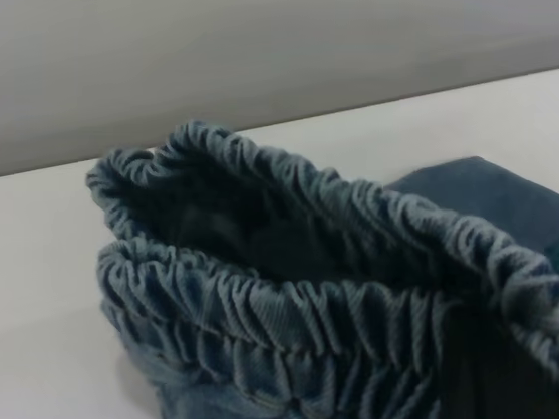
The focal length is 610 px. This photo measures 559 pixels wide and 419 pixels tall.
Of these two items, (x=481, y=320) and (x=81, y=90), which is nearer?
(x=481, y=320)

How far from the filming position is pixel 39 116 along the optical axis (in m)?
0.469

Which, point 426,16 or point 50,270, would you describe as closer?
point 50,270

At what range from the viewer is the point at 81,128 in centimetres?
48.8

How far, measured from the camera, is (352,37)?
50.9 cm

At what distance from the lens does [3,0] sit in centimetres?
38.3

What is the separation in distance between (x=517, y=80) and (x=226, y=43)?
24.1 centimetres

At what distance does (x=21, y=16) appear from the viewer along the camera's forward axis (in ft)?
1.302

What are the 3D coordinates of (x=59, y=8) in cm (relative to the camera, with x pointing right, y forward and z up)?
(-14.2, 40.1, 13.0)

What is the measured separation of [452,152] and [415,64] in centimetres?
13.3

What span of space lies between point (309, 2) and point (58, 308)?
28.1 cm

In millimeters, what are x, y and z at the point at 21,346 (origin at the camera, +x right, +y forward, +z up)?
(-144, 346, -77)

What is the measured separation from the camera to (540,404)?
9.2 centimetres

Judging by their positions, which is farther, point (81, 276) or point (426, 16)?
point (426, 16)

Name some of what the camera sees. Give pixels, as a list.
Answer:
- waistband (331, 308)

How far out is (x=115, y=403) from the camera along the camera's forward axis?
330mm

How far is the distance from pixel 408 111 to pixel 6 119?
0.304 m

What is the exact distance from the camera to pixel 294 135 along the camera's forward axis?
17.79 inches
